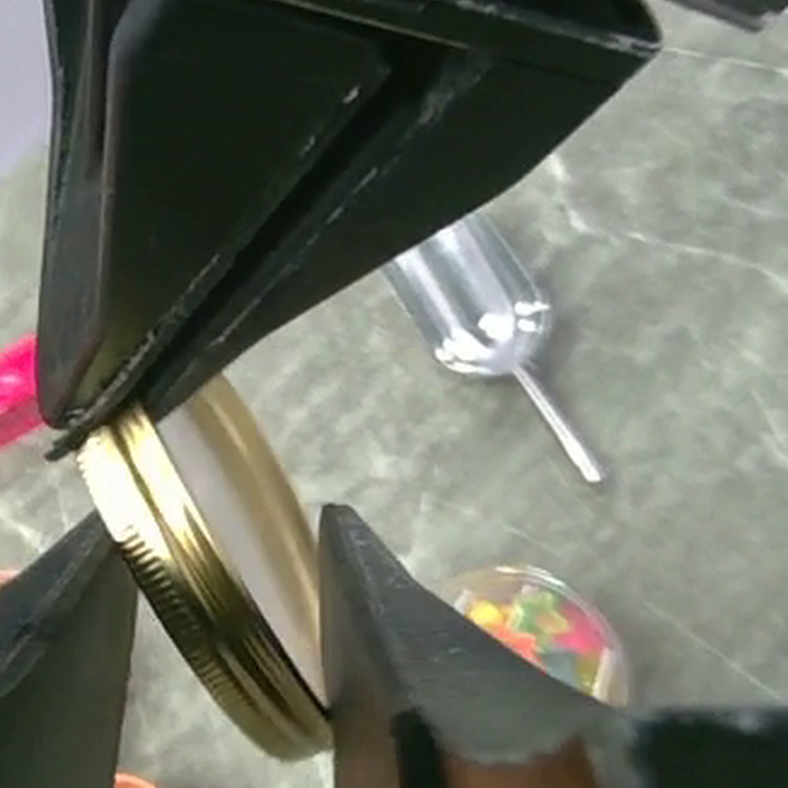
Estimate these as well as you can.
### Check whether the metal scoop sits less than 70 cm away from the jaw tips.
Yes.

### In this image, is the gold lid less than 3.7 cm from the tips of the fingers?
Yes.

